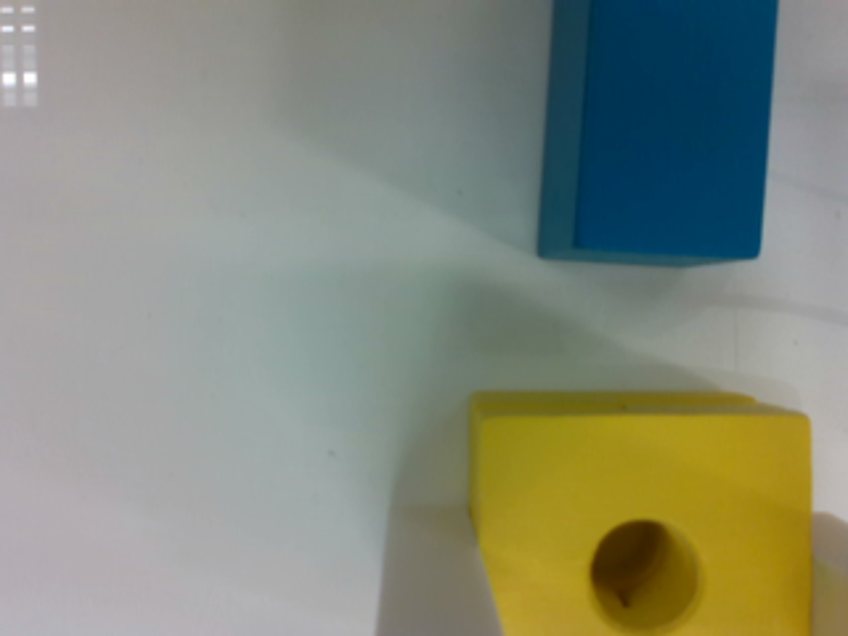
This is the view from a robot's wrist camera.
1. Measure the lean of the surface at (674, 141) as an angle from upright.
About 88°.
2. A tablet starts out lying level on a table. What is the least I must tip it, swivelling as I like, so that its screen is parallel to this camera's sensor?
About 3°.
